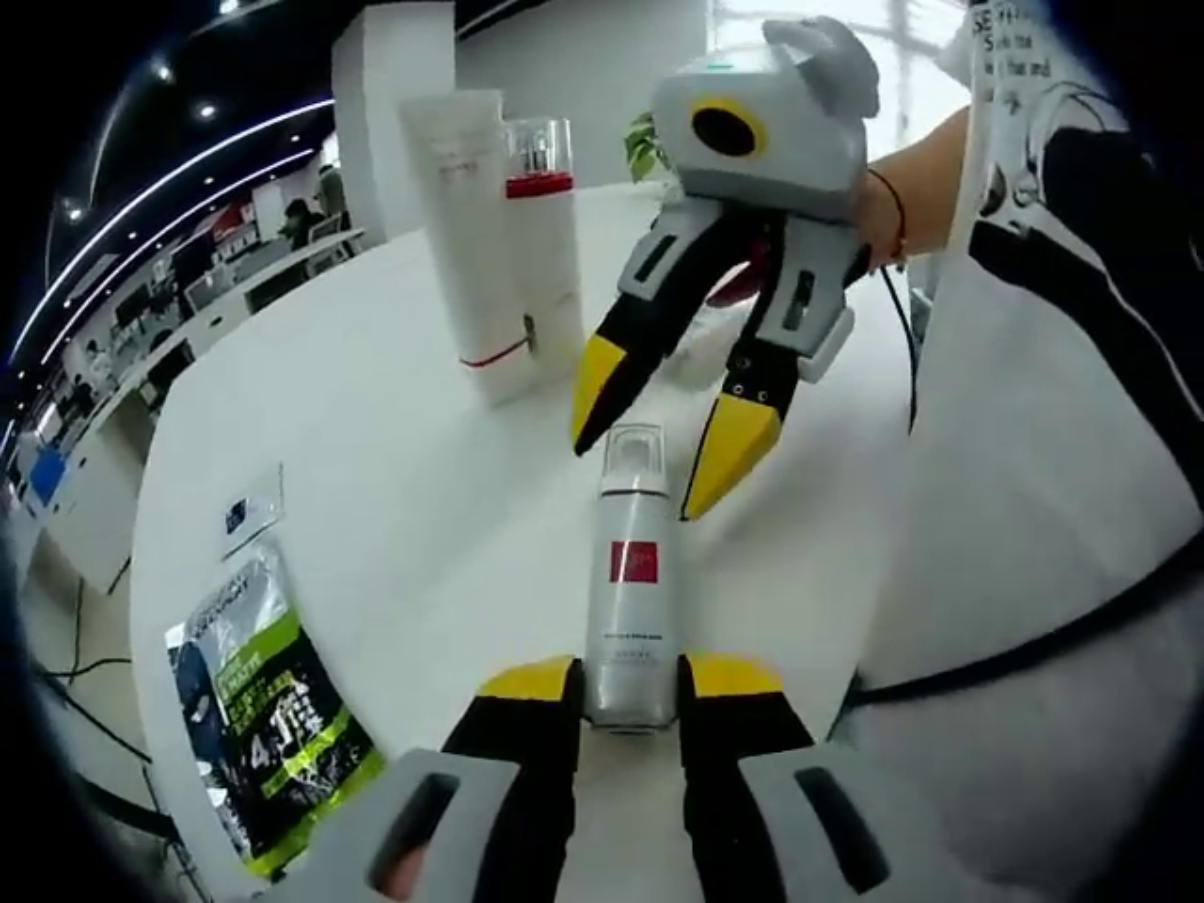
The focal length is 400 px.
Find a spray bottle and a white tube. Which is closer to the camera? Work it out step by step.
Spray bottle: at (631, 587), depth ≈ 11.4 cm
White tube: at (461, 236), depth ≈ 15.4 cm
Compare the depths: 11.4 < 15.4
Closer: spray bottle
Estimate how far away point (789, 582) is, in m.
0.148
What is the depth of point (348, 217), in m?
2.112
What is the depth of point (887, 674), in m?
0.114
